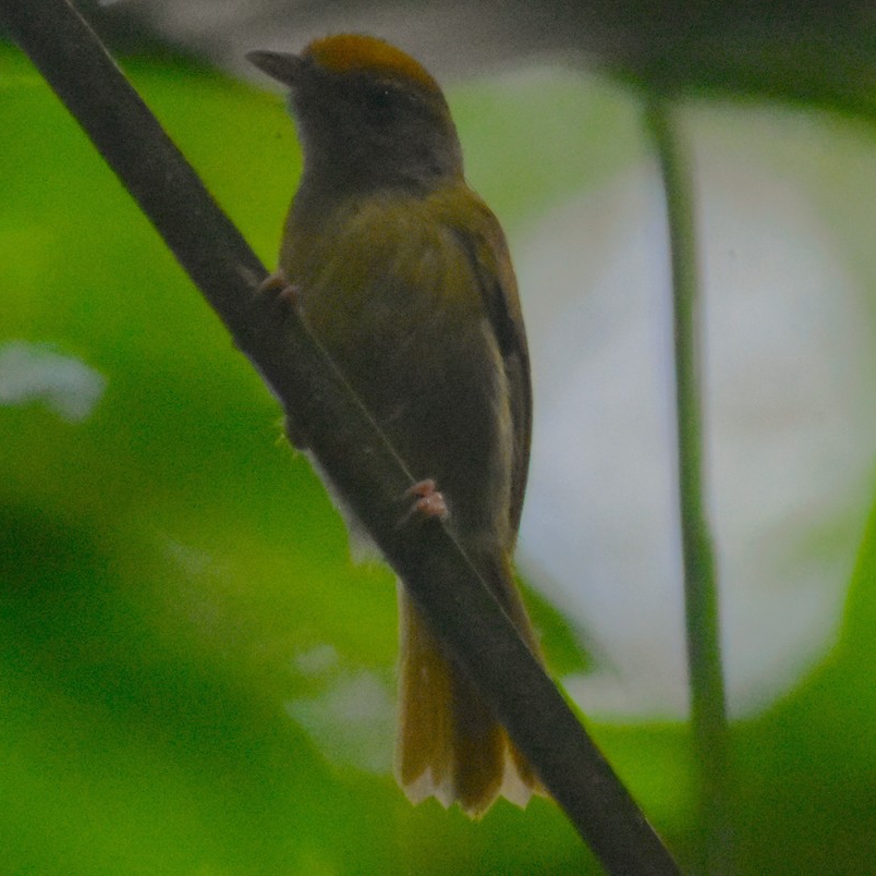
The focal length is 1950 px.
For my lab report, what is the width of the bird at pixel 417,360 in inches? Reply in plain English.
Answer:
About 1.6 inches.
Quick question, how long is the bird at pixel 417,360 in inches? Reply in plain English.
Answer:
Best guess, 5.2 inches.
Can you tell how far the bird at pixel 417,360 is from the camera in inches? Reply in plain English.
Answer:
Around 12.7 inches.
